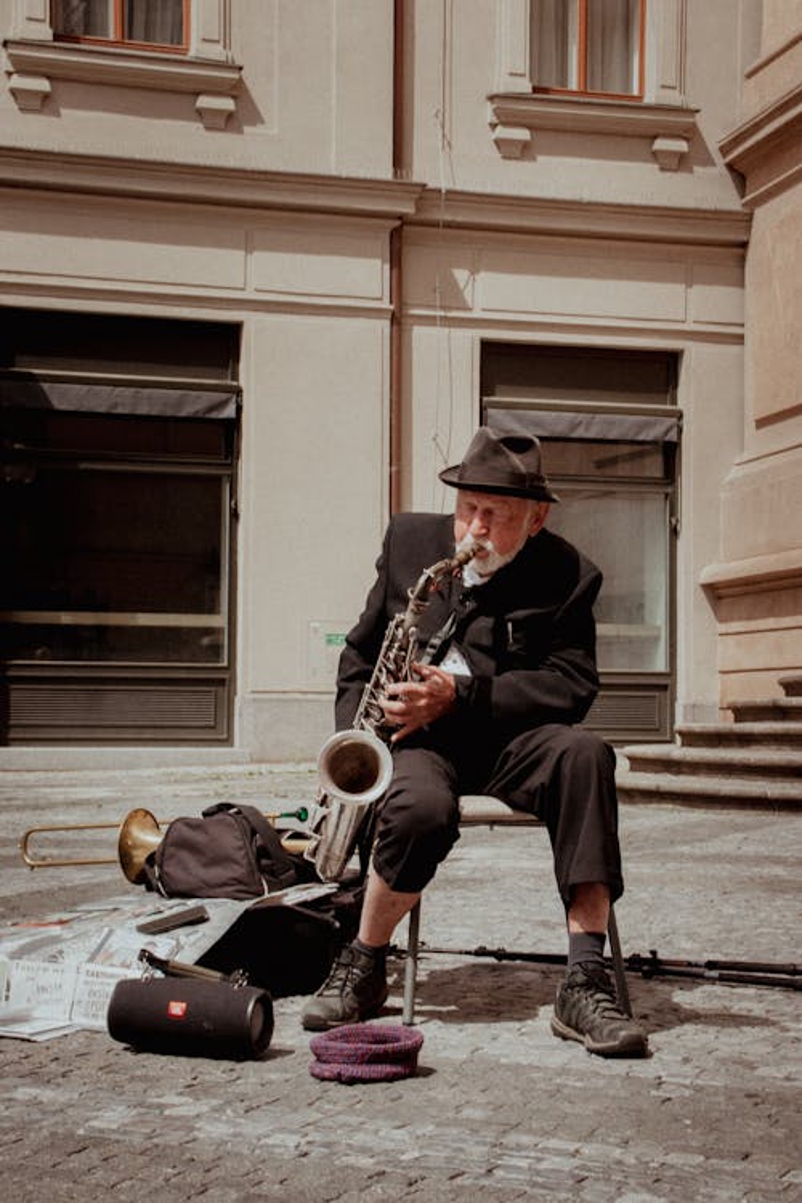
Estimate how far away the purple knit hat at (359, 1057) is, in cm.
374.8
